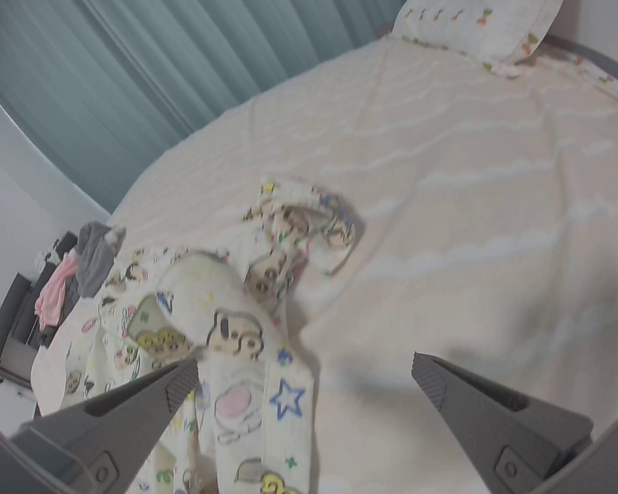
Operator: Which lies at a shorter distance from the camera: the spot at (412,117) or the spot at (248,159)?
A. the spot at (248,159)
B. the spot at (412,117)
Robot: B.
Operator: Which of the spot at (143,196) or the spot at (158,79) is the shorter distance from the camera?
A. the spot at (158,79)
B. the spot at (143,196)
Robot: B.
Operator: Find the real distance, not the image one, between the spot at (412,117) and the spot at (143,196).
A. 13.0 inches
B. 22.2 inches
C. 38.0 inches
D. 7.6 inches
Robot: C.
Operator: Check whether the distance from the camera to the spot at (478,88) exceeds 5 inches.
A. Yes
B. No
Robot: A.
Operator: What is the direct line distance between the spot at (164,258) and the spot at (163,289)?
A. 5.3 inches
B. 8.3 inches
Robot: B.
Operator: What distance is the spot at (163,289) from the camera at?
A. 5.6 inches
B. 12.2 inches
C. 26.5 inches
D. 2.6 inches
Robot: A.
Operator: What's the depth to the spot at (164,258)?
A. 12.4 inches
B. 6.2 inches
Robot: A.
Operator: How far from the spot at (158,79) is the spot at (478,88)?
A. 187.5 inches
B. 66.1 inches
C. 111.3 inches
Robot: B.
